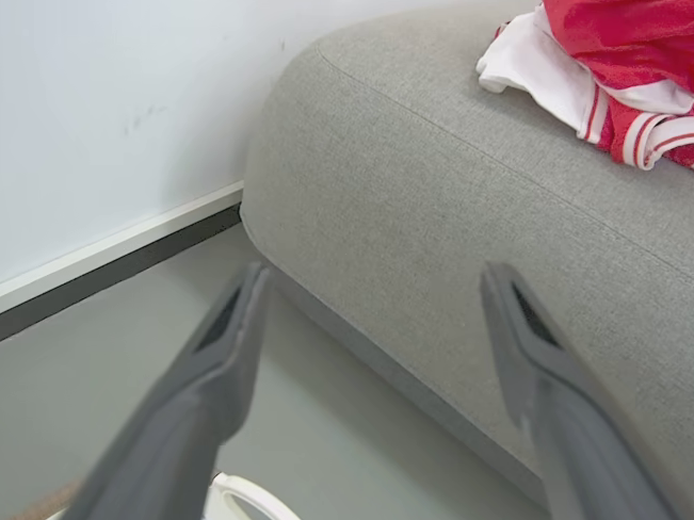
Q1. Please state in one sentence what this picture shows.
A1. The picture shows a gripper's two grey fingers in front of a grey upholstered piece of furniture with red and white fabric on top.

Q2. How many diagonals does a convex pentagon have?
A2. A convex pentagon has five diagonals.

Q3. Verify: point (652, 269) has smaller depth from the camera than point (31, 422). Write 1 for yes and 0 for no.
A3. 1

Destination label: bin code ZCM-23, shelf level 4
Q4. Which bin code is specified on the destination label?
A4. Bin code ZCM-23

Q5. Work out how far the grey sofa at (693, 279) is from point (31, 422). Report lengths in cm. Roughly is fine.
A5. 57 cm

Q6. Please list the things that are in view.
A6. In view are a grey sofa-like piece of furniture, red and white fabric, a pale wall with a skirting strip, a grey floor, two gripper fingers and part of a white curved object.

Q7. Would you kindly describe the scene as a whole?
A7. A grey upholstered piece of furniture, resembling a sofa, stands on a grey floor beside a pale wall. Red and white fabric lies on top of it, and the two fingers of a gripper extend into view from below. Part of a white curved object is visible at the bottom edge.

